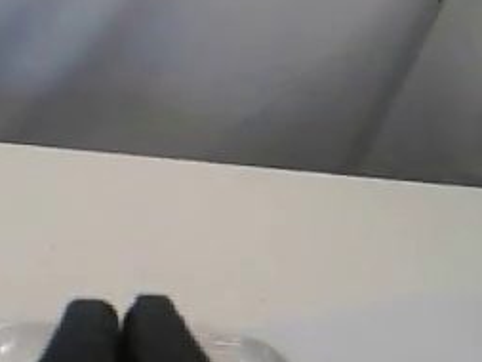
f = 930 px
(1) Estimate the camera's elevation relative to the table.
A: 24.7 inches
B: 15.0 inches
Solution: B
